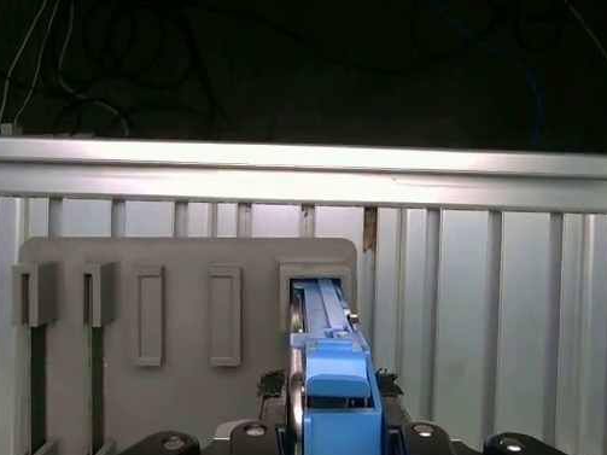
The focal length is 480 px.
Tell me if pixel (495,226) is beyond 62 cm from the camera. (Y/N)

N

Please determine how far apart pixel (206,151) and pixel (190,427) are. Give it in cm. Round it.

Around 17 cm, point to point.

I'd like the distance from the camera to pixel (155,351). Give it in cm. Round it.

Roughly 29 cm from the viewpoint.

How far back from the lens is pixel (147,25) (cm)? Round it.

It's roughly 110 cm from the lens.

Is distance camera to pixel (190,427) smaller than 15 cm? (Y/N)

N

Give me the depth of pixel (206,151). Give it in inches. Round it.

12 in from the camera.

